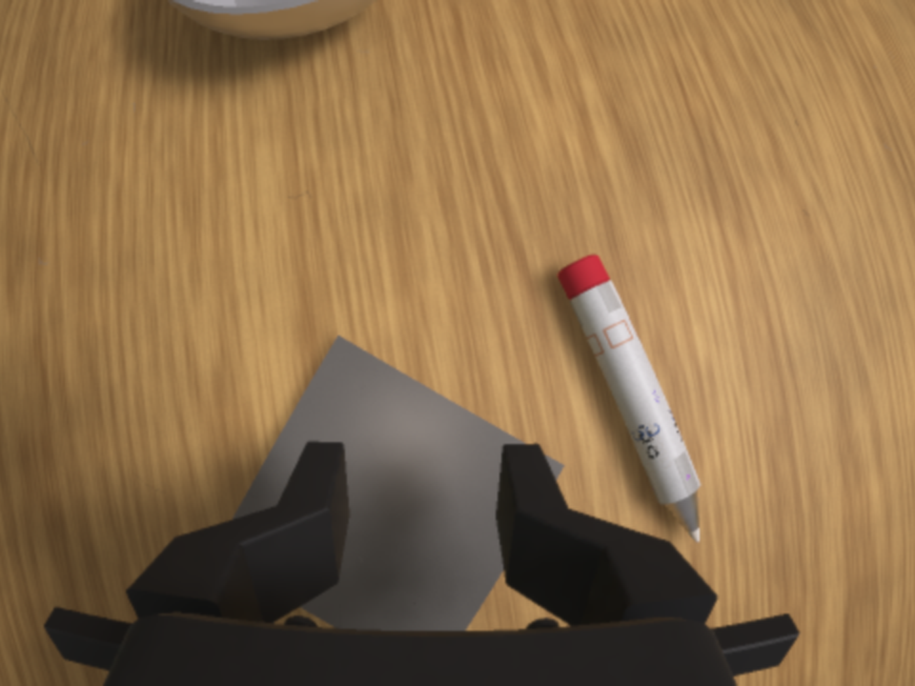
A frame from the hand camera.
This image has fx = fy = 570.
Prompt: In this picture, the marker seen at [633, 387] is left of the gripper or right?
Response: Right.

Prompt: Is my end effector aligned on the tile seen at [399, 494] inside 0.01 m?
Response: No.

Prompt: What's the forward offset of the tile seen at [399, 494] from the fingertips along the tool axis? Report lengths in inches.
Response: 1.1 in.

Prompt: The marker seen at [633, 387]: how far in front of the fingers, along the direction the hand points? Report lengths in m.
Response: 0.036 m.

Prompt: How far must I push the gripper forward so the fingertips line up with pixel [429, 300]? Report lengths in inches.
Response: 2.5 in.

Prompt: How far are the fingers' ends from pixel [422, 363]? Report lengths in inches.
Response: 2.1 in.

